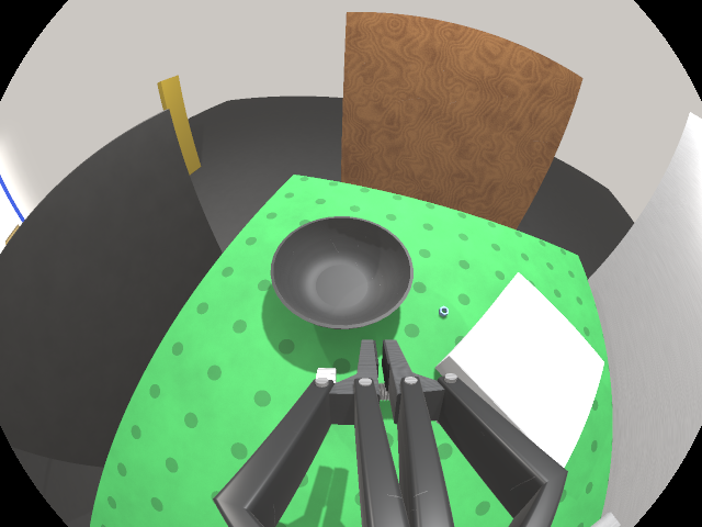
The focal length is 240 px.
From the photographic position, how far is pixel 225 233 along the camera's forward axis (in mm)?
1315

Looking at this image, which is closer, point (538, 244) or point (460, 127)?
point (538, 244)

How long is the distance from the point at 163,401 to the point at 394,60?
74.0 cm

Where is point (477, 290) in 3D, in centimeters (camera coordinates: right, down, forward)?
(15.5, 3.3, 26.5)

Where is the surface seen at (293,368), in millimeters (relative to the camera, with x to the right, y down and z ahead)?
(-53, 96, 201)

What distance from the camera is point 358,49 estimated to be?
42.8cm

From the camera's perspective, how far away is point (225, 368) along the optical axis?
19.4 centimetres

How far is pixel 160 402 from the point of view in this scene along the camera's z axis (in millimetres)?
158

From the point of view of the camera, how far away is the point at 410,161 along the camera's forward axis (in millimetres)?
629

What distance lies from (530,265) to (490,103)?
420 mm

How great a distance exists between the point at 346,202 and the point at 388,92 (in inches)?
14.94

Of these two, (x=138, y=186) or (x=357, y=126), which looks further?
(x=357, y=126)

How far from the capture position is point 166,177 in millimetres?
439

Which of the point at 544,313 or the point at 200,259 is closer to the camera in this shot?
the point at 544,313

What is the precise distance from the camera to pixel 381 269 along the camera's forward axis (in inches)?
10.45

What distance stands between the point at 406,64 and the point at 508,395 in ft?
2.136

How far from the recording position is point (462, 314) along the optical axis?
24.4 centimetres
